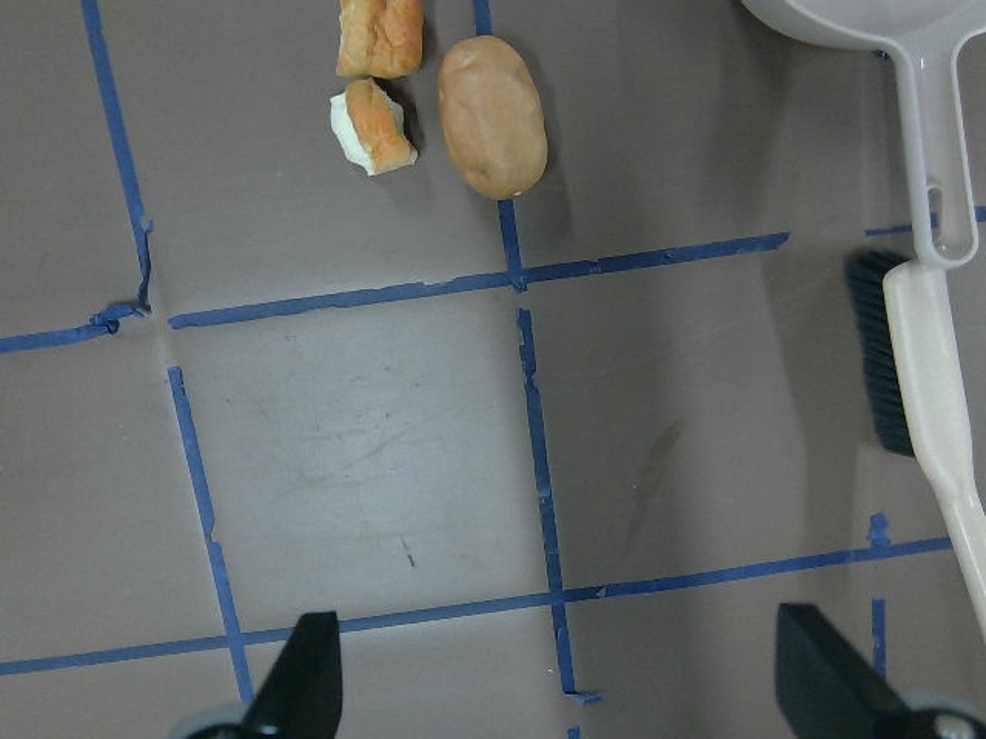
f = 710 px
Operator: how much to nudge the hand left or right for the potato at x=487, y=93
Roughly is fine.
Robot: 0.02 m to the left, approximately.
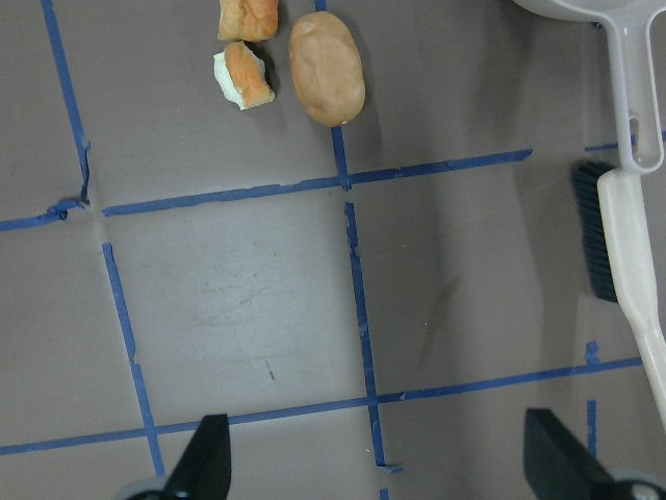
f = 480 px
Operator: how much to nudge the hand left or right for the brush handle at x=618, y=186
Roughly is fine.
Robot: 0.23 m to the right, approximately.
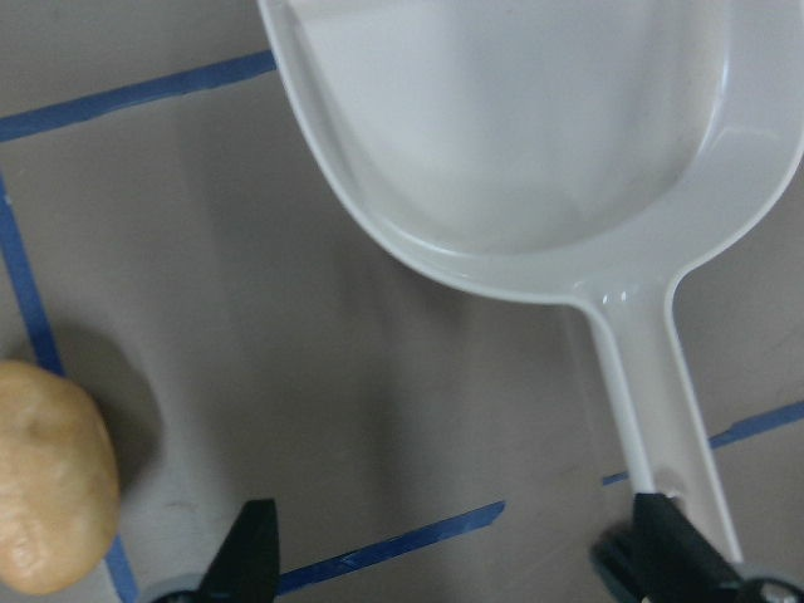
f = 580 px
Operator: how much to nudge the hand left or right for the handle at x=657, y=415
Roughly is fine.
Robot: 0.09 m to the right, approximately.
